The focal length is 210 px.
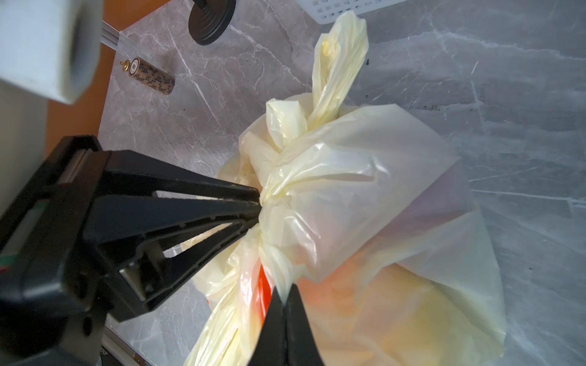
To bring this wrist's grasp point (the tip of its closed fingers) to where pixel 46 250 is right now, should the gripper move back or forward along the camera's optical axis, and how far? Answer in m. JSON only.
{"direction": "back", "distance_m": 0.026}

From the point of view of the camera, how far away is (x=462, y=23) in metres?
0.20

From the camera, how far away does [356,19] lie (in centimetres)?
13.0

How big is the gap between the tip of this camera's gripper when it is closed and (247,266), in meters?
0.03

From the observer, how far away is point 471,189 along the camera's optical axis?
18.1cm

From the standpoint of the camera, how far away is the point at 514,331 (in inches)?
6.16

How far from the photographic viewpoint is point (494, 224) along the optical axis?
17.1cm

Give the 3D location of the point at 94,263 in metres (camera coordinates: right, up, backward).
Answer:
(-0.075, -0.032, -0.081)

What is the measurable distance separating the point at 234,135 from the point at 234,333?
0.26 meters

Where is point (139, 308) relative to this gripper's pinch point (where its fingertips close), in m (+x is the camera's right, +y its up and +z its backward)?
(-0.074, -0.013, -0.012)

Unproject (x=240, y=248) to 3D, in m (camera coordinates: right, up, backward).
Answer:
(-0.029, -0.043, -0.132)

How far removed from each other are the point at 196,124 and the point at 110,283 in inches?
13.11

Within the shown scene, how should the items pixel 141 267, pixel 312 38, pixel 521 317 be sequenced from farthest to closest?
1. pixel 312 38
2. pixel 521 317
3. pixel 141 267

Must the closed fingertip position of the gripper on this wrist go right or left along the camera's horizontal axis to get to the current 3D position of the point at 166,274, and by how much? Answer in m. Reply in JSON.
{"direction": "left", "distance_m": 0.065}

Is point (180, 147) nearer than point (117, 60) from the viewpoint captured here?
Yes

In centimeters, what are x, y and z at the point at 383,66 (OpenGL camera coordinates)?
(11.1, 11.9, -23.4)

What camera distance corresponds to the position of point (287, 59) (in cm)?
30.2

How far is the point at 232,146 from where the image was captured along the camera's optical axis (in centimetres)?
32.8

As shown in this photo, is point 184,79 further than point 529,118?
Yes

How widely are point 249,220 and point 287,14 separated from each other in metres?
0.32

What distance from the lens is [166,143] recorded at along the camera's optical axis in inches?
16.44

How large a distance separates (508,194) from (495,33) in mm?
140

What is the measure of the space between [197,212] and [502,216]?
0.763ft

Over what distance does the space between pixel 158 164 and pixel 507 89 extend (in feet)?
0.92

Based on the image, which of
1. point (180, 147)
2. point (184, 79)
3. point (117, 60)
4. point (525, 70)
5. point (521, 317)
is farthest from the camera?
point (117, 60)

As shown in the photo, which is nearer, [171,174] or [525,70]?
[171,174]

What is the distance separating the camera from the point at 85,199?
0.09 m
